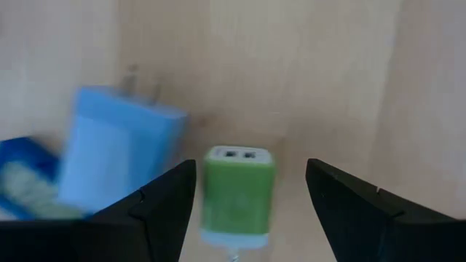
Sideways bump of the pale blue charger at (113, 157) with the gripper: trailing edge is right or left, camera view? right
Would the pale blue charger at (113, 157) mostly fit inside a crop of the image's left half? yes
